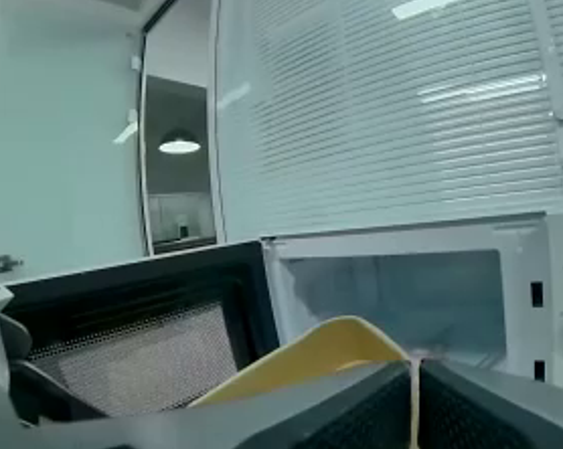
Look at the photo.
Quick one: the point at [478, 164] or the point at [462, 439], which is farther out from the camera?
point at [478, 164]
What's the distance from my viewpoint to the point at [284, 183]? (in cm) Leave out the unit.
97.0
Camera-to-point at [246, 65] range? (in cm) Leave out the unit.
109.4
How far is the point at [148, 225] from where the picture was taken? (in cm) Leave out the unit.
195.4
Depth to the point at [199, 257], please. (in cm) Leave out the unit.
37.3
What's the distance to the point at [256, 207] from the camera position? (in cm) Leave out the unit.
107.6
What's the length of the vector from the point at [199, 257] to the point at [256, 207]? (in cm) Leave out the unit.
71.0
